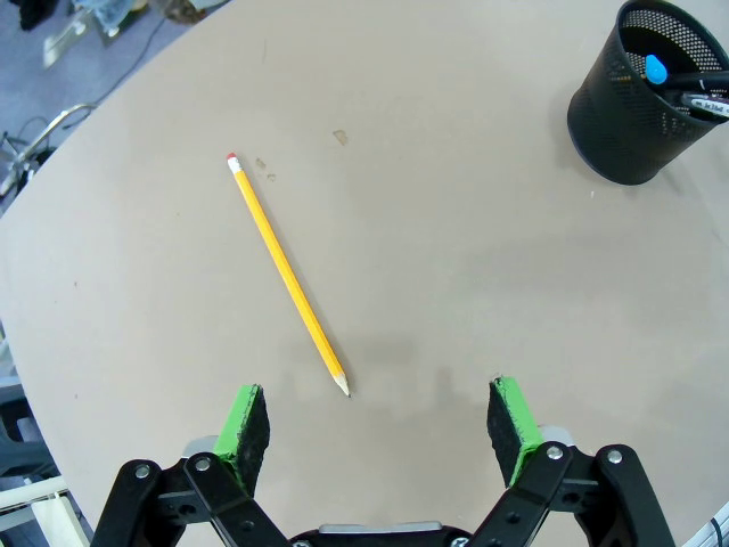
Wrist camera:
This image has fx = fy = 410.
- The surface at (x=9, y=286) and the yellow pencil at (x=286, y=275): which is further from the camera? Use a full sentence.
- Between the surface at (x=9, y=286) and the yellow pencil at (x=286, y=275), the one lying at greater depth is the surface at (x=9, y=286).
- Identify whichever of the surface at (x=141, y=407) and the surface at (x=680, y=365) lies farther from the camera. Use a full sentence.
- Comparing the surface at (x=680, y=365) and the surface at (x=141, y=407), the more distant object is the surface at (x=141, y=407).
